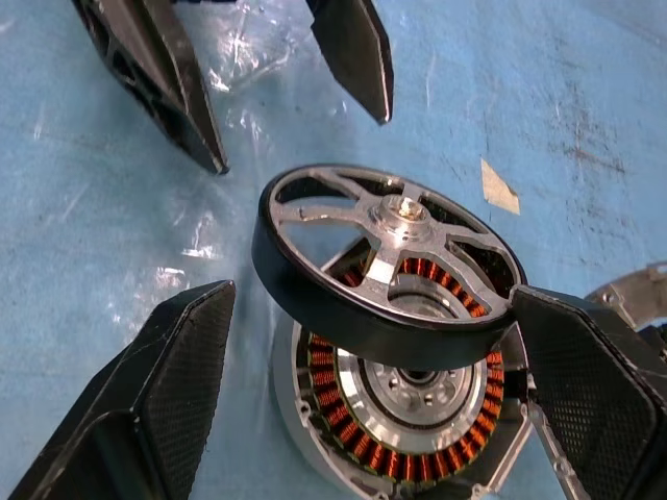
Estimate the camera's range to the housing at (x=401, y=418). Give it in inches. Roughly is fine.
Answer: 5 inches
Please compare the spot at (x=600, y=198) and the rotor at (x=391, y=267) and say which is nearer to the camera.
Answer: the rotor at (x=391, y=267)
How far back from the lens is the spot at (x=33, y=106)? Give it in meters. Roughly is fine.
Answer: 0.15 meters
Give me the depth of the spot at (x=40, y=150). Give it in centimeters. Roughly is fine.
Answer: 15 centimeters
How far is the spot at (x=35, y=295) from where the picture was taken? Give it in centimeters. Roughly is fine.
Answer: 13 centimeters
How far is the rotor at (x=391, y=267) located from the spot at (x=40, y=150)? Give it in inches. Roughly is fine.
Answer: 5 inches
